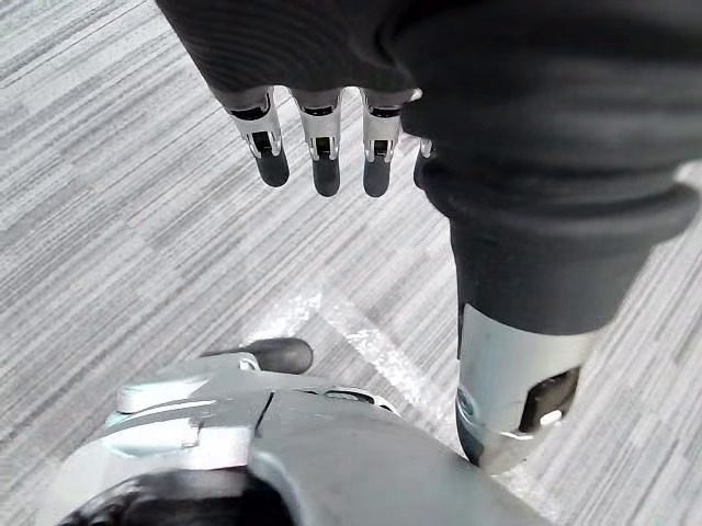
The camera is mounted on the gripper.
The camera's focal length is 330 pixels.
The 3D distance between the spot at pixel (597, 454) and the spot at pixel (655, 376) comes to 20 cm.
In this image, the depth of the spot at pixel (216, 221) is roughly 53 cm.
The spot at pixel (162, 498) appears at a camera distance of 10 cm.
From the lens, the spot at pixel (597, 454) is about 59 cm away.
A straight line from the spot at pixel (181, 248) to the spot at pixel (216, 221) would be 7 cm long.
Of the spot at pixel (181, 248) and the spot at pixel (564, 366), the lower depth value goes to the spot at pixel (564, 366).
